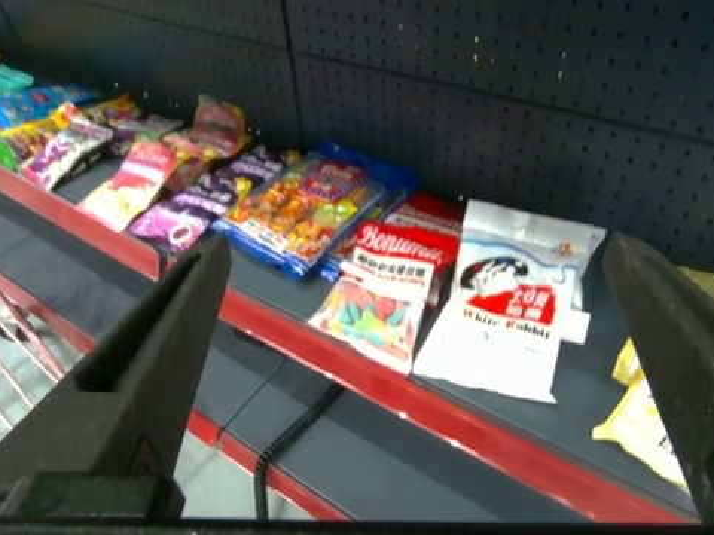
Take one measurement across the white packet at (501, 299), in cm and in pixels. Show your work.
True span ≈ 13.7 cm
Endpoints: (453, 287), (586, 320)
Span in the image = sqrt((586 - 453)^2 + (320 - 287)^2) = 137 px
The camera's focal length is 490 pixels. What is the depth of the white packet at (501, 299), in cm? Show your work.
Depth = focal length * true span / span in the image = 490 * 13.7 / 137 = 49.0 cm
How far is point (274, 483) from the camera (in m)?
0.851
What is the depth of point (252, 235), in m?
0.608
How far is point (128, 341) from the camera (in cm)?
8.9
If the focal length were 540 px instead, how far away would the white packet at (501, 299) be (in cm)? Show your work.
Depth = focal length * true span / span in the image = 540 * 13.7 / 137 = 54.0 cm
